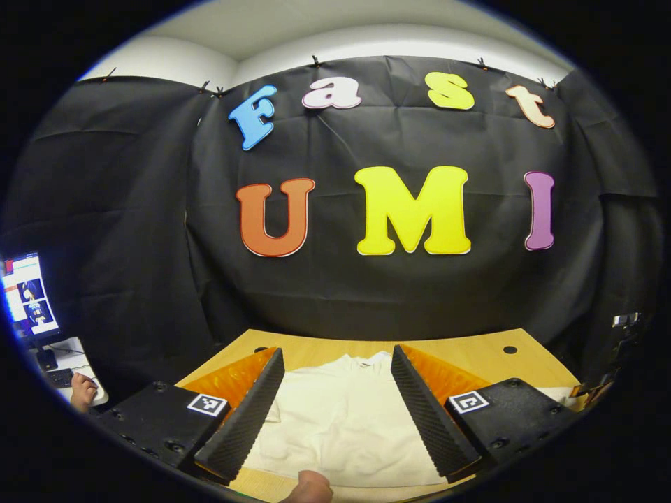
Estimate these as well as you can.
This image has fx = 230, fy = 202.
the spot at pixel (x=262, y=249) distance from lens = 719 millimetres
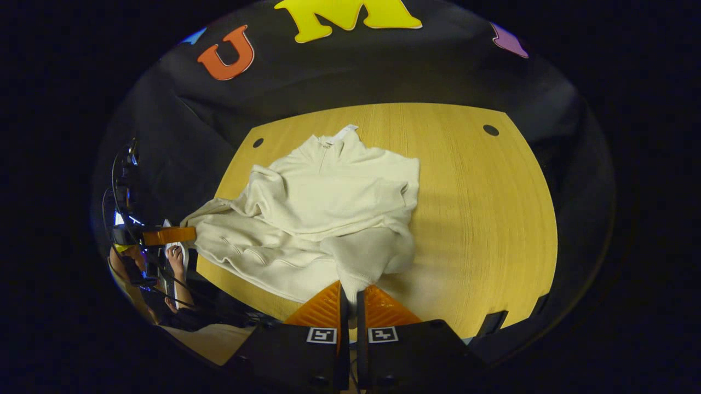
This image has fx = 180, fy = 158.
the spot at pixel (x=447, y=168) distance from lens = 370 millimetres
